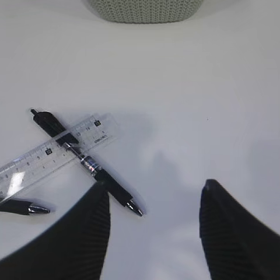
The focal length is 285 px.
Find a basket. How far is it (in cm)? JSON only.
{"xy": [143, 9], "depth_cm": 29.5}
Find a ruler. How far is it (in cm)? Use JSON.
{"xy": [39, 157], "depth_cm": 25.7}
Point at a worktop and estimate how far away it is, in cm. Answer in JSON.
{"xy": [248, 87], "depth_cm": 29.4}
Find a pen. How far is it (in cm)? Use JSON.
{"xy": [84, 163], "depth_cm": 25.6}
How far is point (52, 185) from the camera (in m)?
0.258
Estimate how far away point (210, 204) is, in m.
0.101
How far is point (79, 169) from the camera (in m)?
0.262
